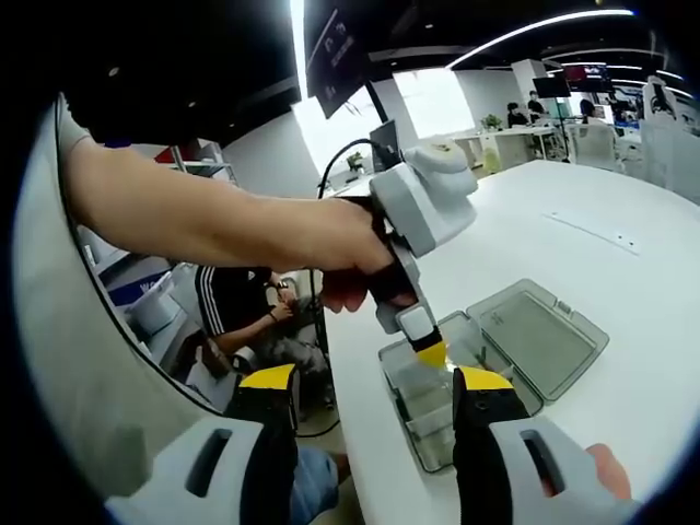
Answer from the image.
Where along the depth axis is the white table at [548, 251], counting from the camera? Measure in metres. 0.343 m
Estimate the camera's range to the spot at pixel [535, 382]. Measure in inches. 6.6 in
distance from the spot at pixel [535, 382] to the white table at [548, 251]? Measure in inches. 11.3 in
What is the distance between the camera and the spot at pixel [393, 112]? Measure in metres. 3.713 m
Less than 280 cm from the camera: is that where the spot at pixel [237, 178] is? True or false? false
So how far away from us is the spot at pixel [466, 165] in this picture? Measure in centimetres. 13.8 cm
